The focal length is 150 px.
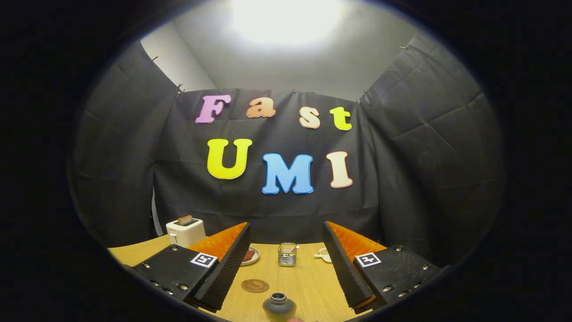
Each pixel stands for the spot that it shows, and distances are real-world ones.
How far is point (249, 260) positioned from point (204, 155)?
786 mm

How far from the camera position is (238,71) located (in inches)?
81.11

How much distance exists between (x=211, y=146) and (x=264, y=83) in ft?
7.131

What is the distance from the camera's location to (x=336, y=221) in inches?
30.79

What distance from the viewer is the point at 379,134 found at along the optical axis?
820 millimetres

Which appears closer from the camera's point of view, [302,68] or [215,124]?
[215,124]

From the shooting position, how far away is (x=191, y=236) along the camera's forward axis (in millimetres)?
500

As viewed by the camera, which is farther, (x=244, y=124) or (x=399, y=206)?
(x=244, y=124)

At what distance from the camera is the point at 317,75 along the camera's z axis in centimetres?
197.4

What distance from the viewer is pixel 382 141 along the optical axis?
2.593 ft

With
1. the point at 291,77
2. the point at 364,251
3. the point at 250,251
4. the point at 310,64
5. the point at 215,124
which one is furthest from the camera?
the point at 291,77

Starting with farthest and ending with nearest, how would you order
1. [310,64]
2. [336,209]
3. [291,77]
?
[291,77] → [310,64] → [336,209]

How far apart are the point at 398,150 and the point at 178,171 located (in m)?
1.428

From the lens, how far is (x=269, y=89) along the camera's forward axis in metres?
1.026

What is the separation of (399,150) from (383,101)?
42.3 centimetres

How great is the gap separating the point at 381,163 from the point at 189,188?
1.251 meters

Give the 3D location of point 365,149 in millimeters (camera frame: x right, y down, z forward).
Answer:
(499, -135, 875)

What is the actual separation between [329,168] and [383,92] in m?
0.743

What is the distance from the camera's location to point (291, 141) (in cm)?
91.9

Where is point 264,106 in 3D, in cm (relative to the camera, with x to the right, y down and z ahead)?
(-18.9, -50.9, 98.7)

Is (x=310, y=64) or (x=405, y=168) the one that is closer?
(x=405, y=168)

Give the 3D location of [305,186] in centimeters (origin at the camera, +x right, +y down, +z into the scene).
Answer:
(9.1, 13.0, 84.7)

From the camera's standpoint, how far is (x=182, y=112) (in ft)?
3.091
